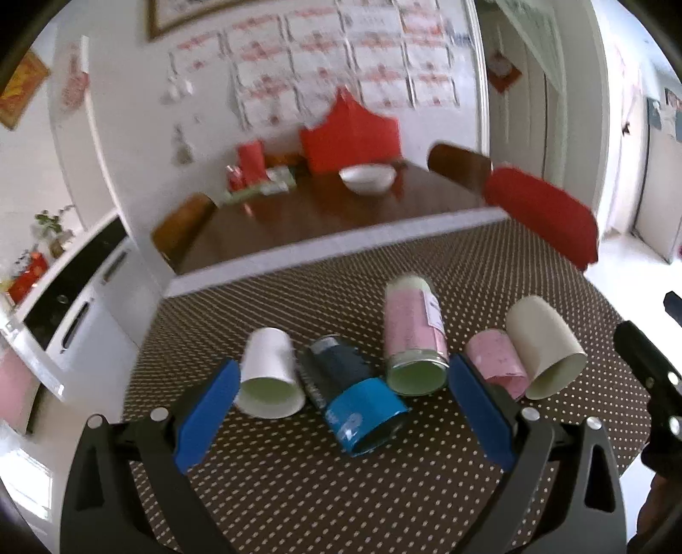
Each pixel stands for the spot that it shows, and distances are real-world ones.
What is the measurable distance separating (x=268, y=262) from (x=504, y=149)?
80.54 inches

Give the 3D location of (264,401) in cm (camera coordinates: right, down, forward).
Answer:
(-7.9, 11.9, 24.1)

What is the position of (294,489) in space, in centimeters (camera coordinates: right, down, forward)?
(-4.3, 18.4, 18.0)

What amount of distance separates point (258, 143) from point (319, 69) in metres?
0.420

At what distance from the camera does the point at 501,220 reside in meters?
0.496

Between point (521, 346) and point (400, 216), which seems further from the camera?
point (400, 216)

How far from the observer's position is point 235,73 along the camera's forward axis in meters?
0.752

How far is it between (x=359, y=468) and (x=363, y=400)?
7.5 cm

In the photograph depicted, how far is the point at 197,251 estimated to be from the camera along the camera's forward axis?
0.580 meters

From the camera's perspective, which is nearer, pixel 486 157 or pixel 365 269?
pixel 365 269

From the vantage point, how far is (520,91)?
1.170 metres

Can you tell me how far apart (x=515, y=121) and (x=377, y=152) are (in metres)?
1.395

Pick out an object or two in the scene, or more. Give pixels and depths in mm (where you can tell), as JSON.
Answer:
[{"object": "blue band", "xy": [353, 400]}, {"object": "tall pink cup", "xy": [414, 336], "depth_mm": 227}, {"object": "white cup", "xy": [269, 376], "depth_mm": 212}, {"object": "cream cup", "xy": [543, 346], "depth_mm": 185}, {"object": "dotted tablecloth", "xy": [299, 489], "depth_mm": 181}, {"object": "small pink cup", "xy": [494, 366], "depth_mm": 191}]

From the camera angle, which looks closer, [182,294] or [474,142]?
[182,294]

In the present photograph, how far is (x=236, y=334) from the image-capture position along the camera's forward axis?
34.3 cm

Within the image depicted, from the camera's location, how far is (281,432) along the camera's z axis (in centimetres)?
22.8

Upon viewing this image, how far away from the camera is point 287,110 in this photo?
2.981ft

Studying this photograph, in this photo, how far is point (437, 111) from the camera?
101.2cm
